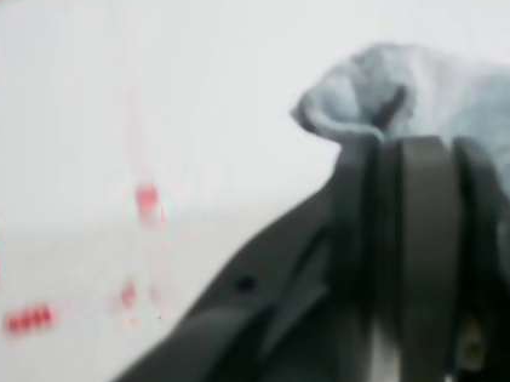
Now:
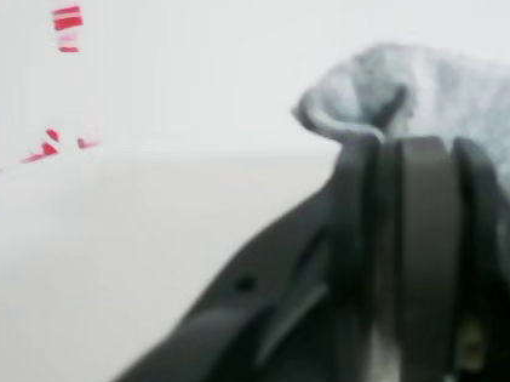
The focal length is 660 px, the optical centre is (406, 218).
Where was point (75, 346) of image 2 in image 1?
out of view
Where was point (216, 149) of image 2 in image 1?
hidden
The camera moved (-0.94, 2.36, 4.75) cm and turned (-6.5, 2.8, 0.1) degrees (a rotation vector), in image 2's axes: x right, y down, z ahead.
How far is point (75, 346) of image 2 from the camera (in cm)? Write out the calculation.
In image 1: out of view, so can't triangulate
Estimated depth ≈ 19.4 cm
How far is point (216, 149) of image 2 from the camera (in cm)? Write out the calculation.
In image 1: hidden, so can't triangulate
Estimated depth ≈ 18.8 cm
